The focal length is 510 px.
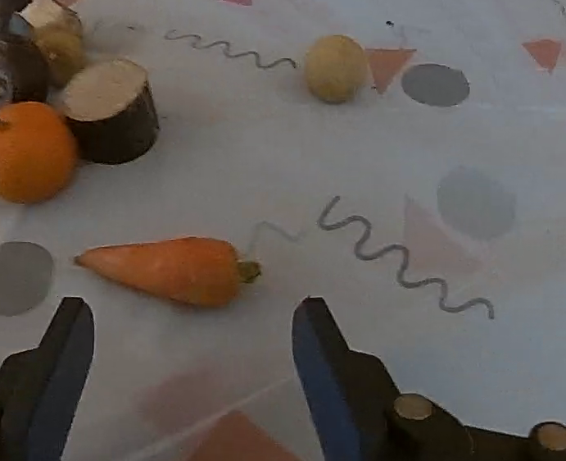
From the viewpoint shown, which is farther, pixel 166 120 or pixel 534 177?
pixel 166 120

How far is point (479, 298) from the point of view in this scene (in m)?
0.15

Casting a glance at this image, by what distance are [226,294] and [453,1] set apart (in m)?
0.20

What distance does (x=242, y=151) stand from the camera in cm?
19.0

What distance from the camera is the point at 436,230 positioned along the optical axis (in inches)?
6.65

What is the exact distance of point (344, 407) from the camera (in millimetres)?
85

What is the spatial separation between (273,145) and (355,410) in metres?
0.13

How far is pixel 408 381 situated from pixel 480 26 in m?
0.18

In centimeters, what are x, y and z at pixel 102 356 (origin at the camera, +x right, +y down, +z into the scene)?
(-5.3, 3.9, 14.4)

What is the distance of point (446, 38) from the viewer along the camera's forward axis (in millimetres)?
225

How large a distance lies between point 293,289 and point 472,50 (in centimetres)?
14.8

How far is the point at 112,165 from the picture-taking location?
18.7cm

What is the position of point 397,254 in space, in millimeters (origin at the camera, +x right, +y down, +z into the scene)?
(38, 8, 165)

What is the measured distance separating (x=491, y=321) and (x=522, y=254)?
2.9cm

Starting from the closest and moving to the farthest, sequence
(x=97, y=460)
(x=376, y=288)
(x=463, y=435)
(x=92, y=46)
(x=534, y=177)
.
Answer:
(x=463, y=435)
(x=97, y=460)
(x=376, y=288)
(x=534, y=177)
(x=92, y=46)

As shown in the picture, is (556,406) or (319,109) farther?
(319,109)

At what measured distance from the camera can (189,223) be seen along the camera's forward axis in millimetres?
173

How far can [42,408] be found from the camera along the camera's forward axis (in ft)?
0.26

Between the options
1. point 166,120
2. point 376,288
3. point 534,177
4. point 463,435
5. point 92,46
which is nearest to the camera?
point 463,435

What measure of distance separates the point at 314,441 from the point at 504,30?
8.36 inches

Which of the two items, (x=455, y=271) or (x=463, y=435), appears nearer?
(x=463, y=435)

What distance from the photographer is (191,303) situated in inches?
5.85

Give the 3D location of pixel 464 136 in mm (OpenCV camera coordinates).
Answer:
(74, -35, 191)
